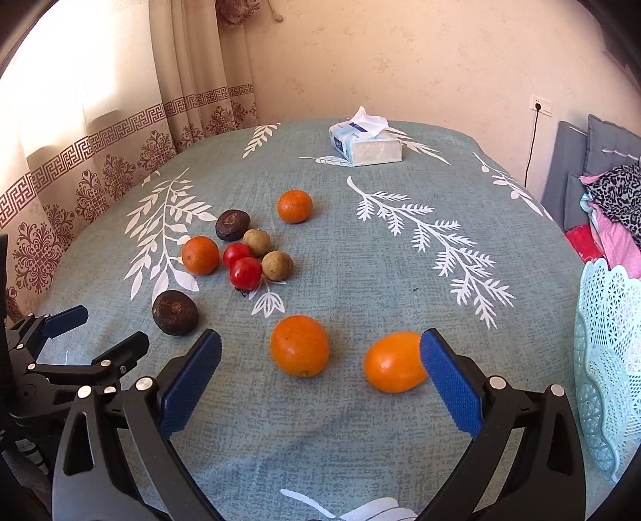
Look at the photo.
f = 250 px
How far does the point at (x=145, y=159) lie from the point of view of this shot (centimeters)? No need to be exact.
52
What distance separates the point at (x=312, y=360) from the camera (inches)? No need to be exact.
5
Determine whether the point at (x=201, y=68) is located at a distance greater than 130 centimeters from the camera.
Nope.
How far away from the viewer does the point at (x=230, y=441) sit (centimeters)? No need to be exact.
12
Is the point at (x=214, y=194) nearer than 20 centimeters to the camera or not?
Nope.
